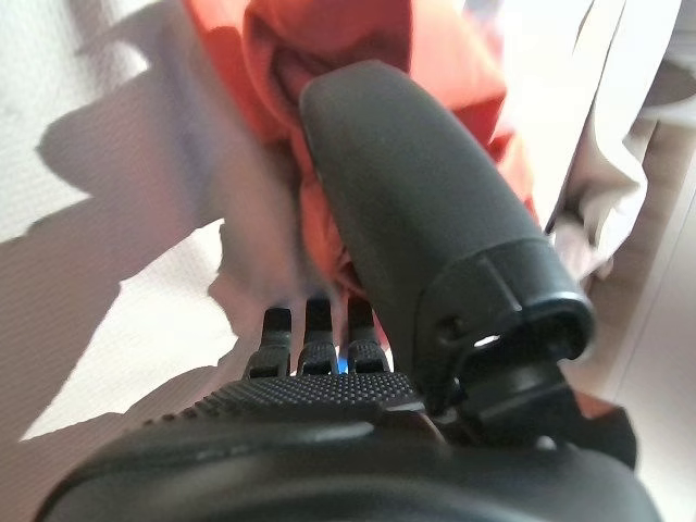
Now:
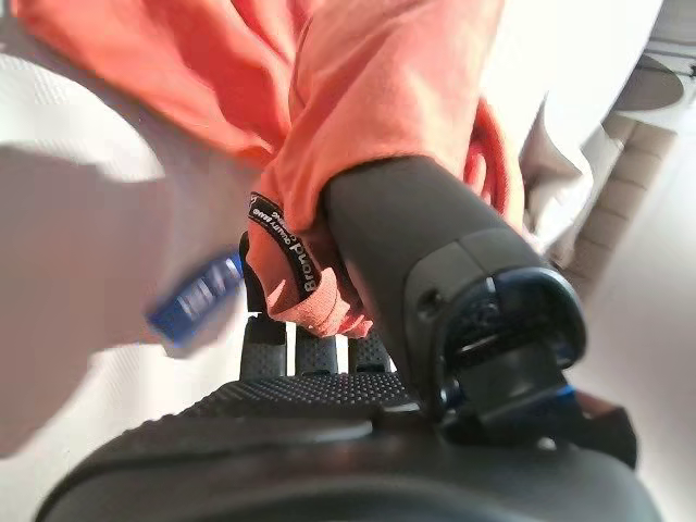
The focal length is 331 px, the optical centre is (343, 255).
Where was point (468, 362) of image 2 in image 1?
on the gripper
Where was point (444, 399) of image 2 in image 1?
on the gripper
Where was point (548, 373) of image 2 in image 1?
on the gripper
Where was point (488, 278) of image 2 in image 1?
on the gripper
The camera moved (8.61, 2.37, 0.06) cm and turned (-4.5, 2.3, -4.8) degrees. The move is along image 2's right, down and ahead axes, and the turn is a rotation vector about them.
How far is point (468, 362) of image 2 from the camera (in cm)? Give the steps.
In image 1: it moves with the camera, so can't triangulate
Estimated depth: about 5.5 cm
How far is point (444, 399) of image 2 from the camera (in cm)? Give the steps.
In image 1: it moves with the camera, so can't triangulate
Estimated depth: about 5.5 cm
